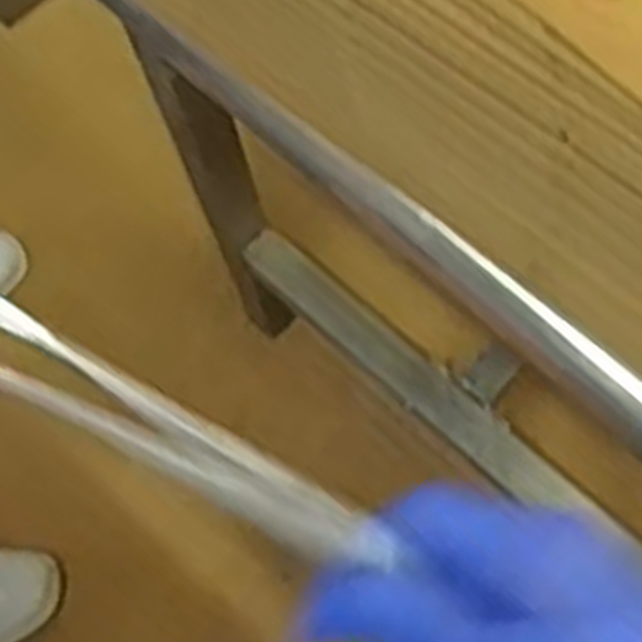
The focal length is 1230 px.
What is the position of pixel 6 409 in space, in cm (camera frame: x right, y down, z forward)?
(-31.6, 8.7, 131.3)

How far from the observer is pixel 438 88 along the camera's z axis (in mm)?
483

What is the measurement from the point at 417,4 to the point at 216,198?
741mm

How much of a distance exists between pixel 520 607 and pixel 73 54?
1.394 meters

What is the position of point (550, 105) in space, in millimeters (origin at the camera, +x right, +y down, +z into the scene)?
(82, -77, 431)

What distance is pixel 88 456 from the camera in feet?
4.282

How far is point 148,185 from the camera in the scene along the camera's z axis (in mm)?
1608

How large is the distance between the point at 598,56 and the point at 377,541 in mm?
185

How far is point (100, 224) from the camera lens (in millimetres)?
1620

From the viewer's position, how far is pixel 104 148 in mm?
1608

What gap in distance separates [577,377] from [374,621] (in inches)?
29.76

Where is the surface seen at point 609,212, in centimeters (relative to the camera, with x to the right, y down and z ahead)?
(11.2, -4.2, 46.8)

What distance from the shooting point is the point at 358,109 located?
0.552 meters

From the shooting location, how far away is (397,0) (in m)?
0.453

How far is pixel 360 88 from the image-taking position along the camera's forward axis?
1.763ft

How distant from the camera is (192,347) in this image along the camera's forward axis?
1572 millimetres
